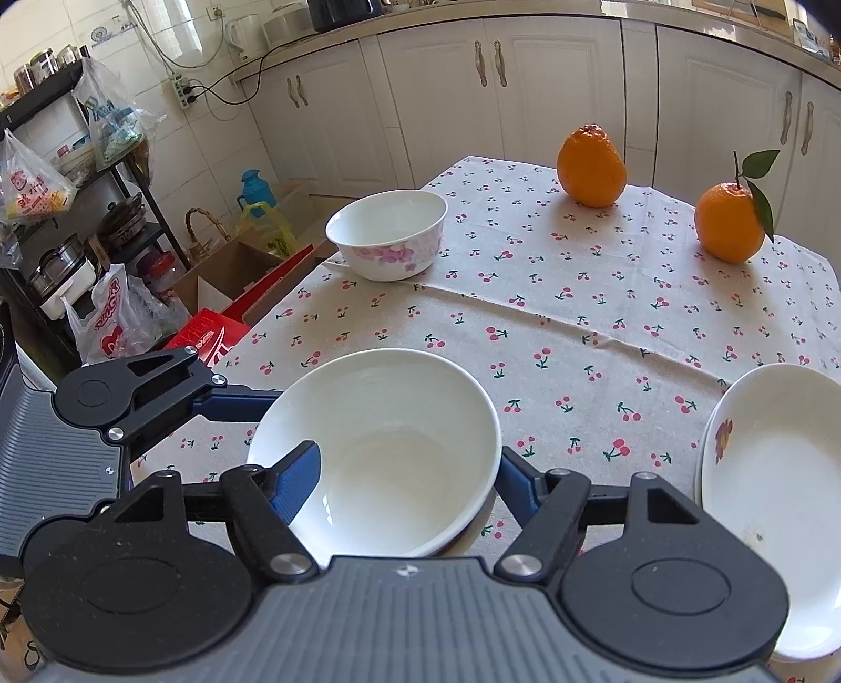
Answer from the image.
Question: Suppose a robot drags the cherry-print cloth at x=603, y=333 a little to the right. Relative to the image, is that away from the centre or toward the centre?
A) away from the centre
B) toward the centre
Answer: A)

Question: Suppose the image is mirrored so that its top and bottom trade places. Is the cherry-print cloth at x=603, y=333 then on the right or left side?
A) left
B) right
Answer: B)

